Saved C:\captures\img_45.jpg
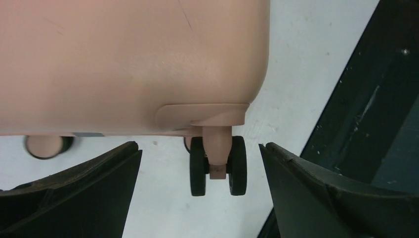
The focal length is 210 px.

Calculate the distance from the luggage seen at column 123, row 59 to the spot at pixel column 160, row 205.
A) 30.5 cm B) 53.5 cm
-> A)
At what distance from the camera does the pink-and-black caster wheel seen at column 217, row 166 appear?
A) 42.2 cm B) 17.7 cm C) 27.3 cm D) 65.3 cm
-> B)
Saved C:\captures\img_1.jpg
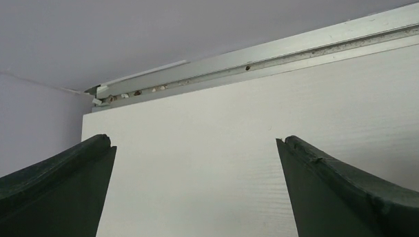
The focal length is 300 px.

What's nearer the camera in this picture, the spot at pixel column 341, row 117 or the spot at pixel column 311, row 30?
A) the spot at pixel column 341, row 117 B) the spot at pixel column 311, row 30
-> A)
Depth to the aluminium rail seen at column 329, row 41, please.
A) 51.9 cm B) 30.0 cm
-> B)
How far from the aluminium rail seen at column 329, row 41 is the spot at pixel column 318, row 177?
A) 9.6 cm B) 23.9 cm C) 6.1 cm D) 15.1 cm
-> B)
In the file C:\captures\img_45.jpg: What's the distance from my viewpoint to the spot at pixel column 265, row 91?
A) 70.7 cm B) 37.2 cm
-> B)
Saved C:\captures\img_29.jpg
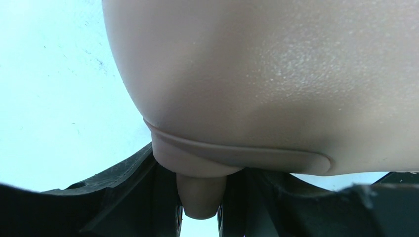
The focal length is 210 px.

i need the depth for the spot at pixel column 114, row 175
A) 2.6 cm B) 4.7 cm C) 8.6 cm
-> C)
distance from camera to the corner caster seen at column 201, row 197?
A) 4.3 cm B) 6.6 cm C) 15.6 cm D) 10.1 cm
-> D)
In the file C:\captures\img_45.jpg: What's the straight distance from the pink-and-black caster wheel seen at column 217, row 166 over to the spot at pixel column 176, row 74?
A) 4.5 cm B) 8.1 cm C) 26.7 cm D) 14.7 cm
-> B)
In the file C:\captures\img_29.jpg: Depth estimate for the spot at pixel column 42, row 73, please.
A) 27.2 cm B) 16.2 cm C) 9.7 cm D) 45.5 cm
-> A)
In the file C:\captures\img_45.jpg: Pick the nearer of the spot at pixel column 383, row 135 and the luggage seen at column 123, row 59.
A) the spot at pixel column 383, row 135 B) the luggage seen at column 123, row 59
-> B)
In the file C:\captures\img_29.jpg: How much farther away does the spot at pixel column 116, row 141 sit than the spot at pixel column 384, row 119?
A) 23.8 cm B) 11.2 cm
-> A)
